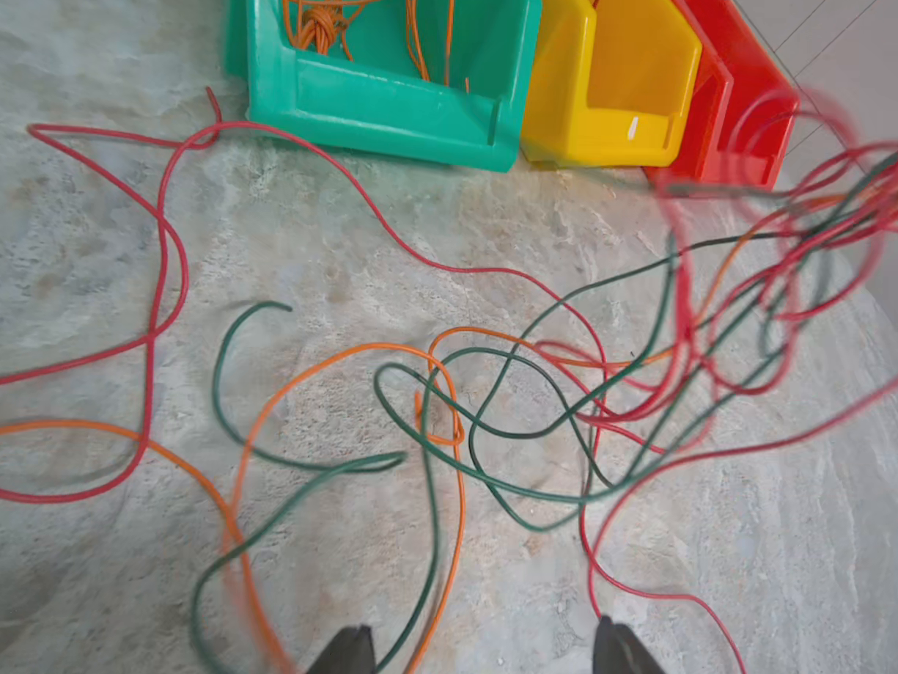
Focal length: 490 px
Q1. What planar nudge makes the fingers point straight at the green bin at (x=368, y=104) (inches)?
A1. Left 1.9 inches / up 3.4 inches.

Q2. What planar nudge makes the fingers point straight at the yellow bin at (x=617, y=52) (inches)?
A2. Right 3.5 inches / up 4.5 inches.

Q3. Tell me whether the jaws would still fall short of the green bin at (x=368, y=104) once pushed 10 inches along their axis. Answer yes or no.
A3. No.

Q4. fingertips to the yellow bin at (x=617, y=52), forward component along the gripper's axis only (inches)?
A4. 12.8 inches.

